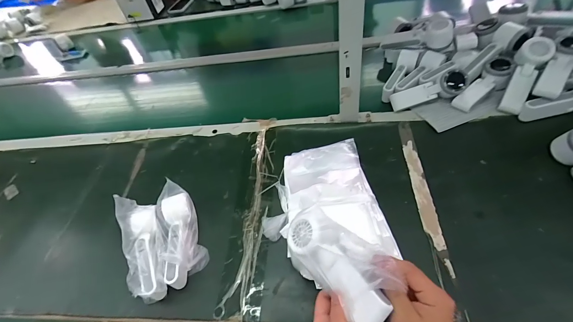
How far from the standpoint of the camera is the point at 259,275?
0.465m

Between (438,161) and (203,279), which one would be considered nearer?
(203,279)

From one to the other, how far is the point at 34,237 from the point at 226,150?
44.8 centimetres

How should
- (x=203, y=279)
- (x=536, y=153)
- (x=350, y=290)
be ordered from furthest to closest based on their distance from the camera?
(x=536, y=153), (x=203, y=279), (x=350, y=290)

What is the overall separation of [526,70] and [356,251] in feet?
1.825

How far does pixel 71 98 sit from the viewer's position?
1.920 metres

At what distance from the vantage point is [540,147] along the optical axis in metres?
0.532

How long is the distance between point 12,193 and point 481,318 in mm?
1050

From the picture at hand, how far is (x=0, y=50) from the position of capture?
45.92 inches

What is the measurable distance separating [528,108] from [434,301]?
0.486 m

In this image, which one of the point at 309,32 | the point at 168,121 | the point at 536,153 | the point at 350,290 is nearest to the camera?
the point at 350,290

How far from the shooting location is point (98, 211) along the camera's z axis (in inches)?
24.72

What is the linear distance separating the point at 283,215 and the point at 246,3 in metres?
0.993

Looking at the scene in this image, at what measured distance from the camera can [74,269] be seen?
0.579 meters

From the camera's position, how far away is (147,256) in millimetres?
471

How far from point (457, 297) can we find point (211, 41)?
5.696 ft

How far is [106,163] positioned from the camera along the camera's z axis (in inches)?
26.46

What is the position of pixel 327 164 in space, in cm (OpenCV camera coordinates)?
(8.0, 0.6, 54.4)

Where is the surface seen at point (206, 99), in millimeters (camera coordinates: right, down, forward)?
(-661, -509, 2334)

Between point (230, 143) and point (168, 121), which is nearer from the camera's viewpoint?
point (230, 143)

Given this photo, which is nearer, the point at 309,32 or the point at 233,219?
the point at 233,219

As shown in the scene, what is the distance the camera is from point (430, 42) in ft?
2.258

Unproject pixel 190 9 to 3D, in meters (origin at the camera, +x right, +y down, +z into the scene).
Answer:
(-0.441, -0.693, 1.298)
